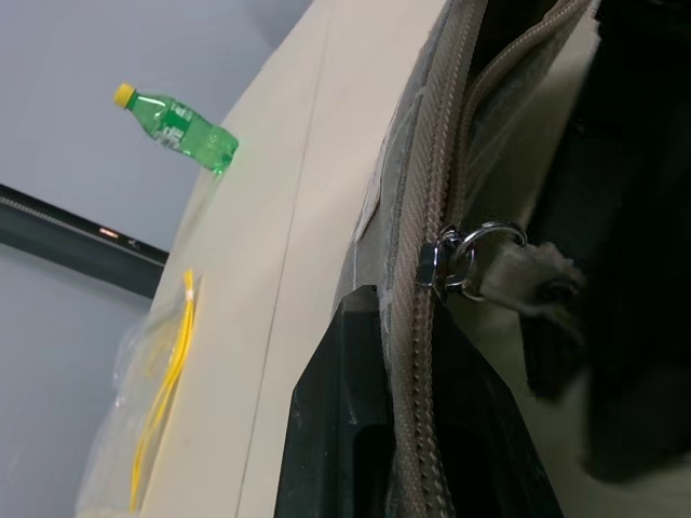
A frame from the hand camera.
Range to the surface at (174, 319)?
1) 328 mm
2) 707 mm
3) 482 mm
3) 482 mm
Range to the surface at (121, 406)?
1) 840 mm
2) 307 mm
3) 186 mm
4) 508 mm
4) 508 mm
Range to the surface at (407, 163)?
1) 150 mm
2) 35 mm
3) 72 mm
3) 72 mm
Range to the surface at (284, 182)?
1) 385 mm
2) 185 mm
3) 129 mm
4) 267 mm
1) 385 mm
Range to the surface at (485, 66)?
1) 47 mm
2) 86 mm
2) 86 mm
